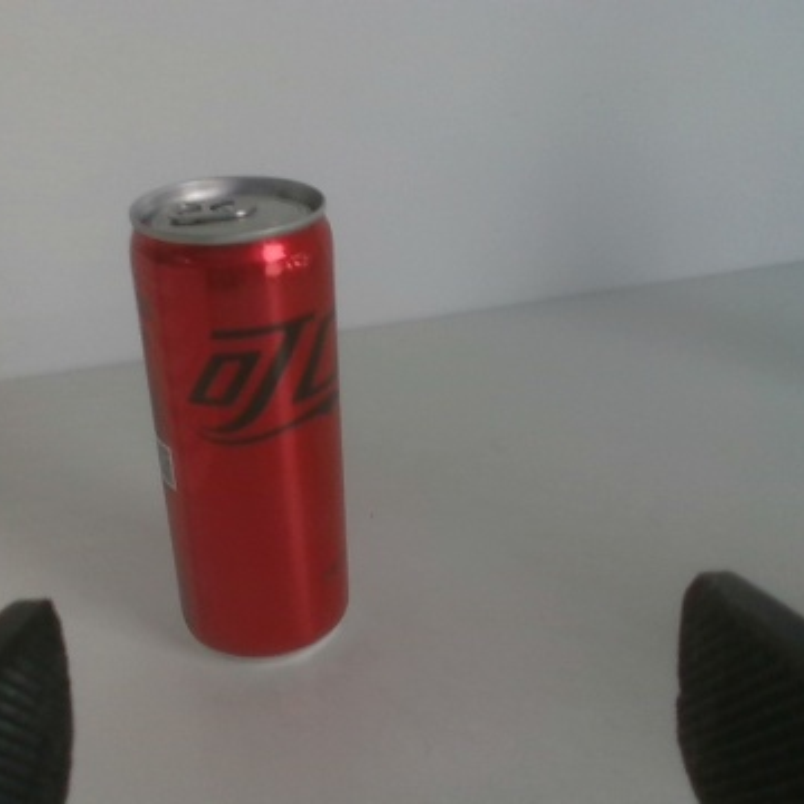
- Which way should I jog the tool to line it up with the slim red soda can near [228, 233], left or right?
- In the photo, the slim red soda can is found to the left of the gripper.
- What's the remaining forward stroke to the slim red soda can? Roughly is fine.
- Depth-wise, along the approach, the slim red soda can lies in front of the fingers by 15 centimeters.
